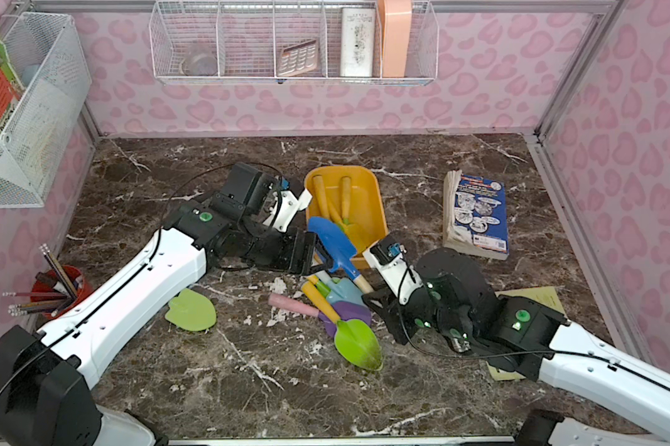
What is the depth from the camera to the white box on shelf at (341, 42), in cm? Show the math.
Opposite edges: (341, 7), (341, 77)
Real size ≈ 13.7 cm
Apparent size = 77 - 7 = 70 px
Focal length ≈ 470 px
Distance from the camera = focal length · real size / apparent size = 470 · 13.7 / 70 = 92.0 cm
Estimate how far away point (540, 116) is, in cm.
124.7
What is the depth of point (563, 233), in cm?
103.8
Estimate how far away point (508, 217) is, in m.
1.055
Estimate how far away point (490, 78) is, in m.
1.150
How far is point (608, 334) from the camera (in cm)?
89.4
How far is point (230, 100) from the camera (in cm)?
119.5
